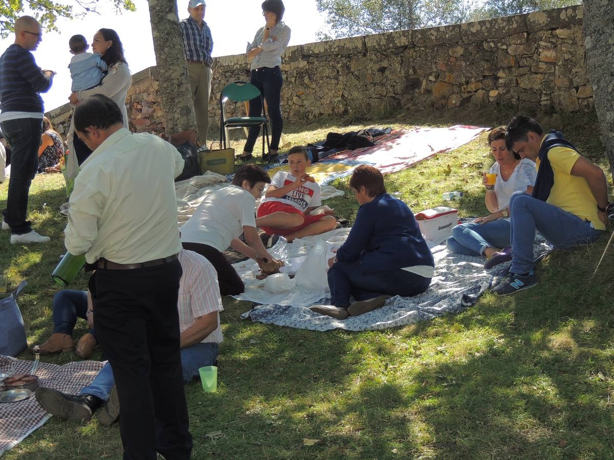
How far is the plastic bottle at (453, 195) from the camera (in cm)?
655.9
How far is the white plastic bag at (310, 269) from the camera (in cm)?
484.4
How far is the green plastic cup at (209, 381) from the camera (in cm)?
346.3
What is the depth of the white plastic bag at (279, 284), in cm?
483.2
